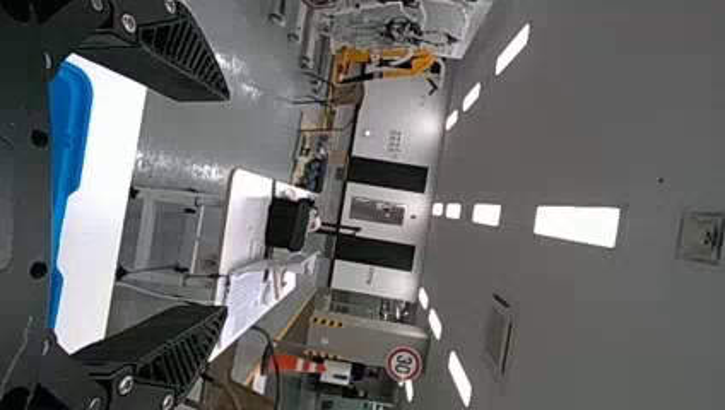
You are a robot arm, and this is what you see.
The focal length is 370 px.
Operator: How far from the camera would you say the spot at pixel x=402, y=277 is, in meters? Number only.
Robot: 8.242
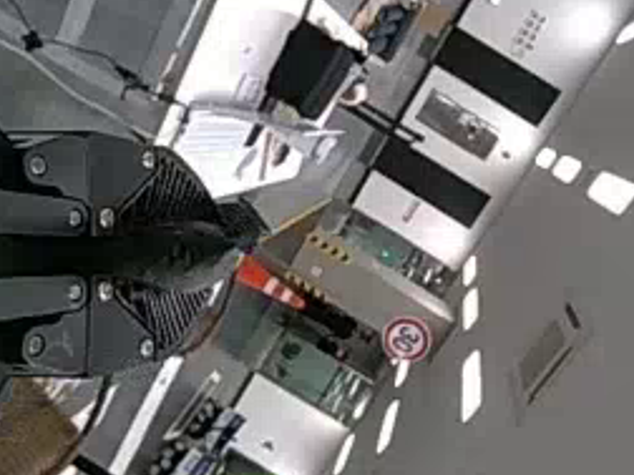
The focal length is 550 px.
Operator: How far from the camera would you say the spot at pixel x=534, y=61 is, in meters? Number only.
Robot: 8.684
